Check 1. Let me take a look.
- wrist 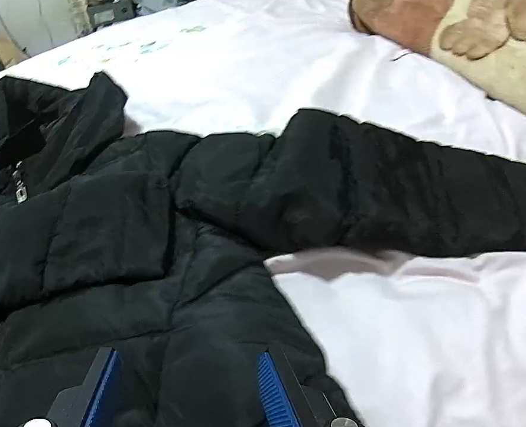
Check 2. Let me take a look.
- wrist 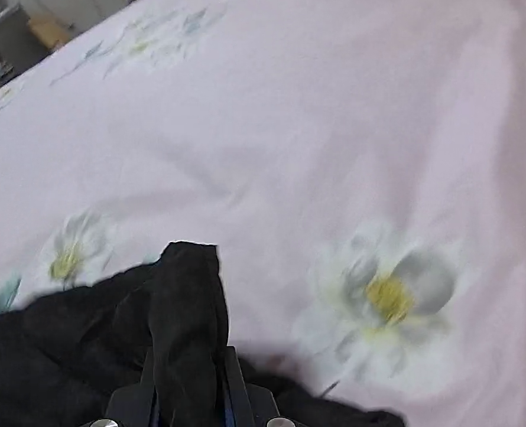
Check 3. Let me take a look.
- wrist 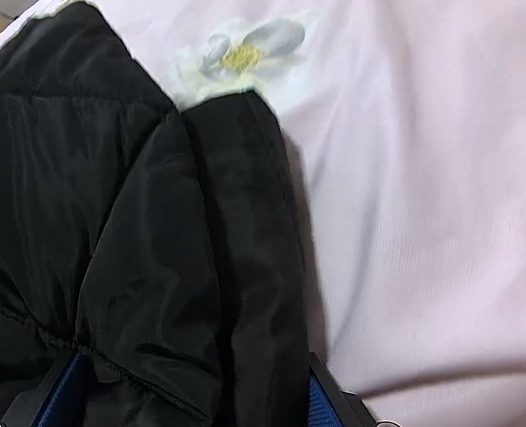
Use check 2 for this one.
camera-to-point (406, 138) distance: 259 millimeters.
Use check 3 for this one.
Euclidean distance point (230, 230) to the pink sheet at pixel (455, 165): 85 millimeters.
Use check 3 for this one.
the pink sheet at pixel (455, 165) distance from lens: 118 millimeters.
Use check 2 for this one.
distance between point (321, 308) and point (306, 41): 309 millimeters.
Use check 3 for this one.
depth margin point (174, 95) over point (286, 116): 43 millimeters.
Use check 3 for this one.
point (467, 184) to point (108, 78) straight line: 148 millimeters.
